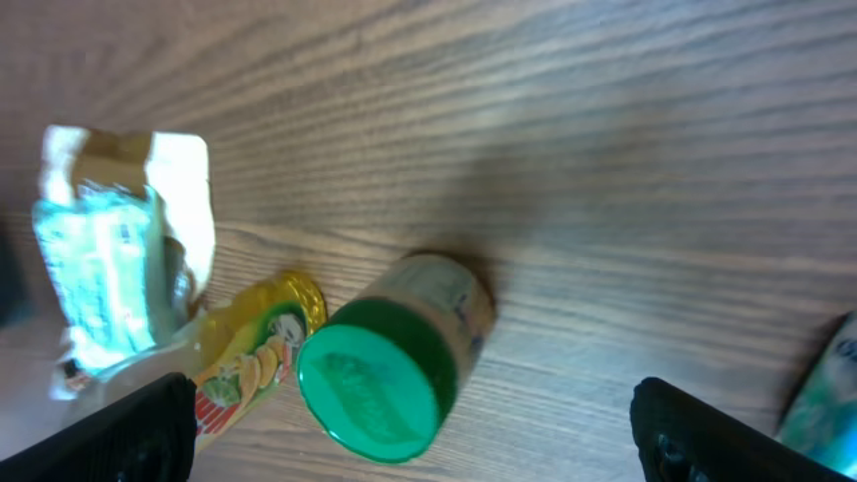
Horizontally speaking, is the green-lidded jar at (x=388, y=359) right of the tool tip? no
How far does the teal packet at (x=99, y=234) sit from the gripper fingertips? Round it. Tell me briefly. It measures 29 cm.
How far is it, along the gripper's heading, from the fingertips to the green-lidded jar at (x=388, y=359)? Round it. Tell me briefly. The green-lidded jar at (x=388, y=359) is 6 cm ahead.
